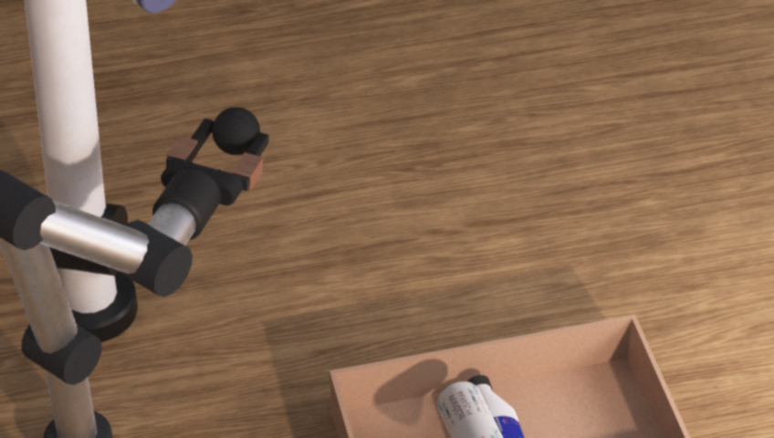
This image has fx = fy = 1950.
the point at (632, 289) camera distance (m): 2.5
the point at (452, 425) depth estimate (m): 2.2
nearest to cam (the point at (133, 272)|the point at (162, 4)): point at (133, 272)
